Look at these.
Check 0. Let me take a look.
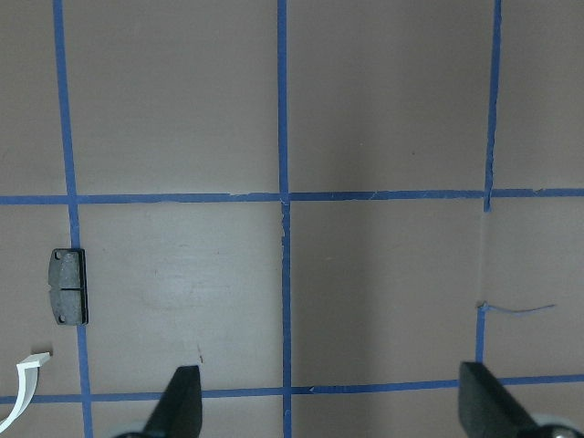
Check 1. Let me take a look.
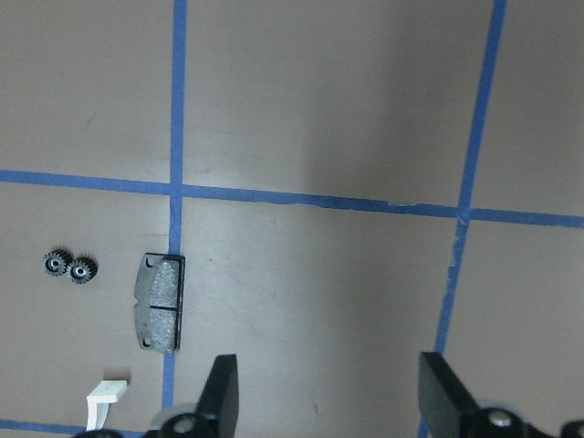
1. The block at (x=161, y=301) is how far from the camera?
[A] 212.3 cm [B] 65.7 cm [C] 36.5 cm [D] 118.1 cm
C
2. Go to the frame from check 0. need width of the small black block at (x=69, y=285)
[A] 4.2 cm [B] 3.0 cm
A
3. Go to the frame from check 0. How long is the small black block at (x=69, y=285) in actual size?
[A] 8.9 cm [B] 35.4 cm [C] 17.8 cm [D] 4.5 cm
A
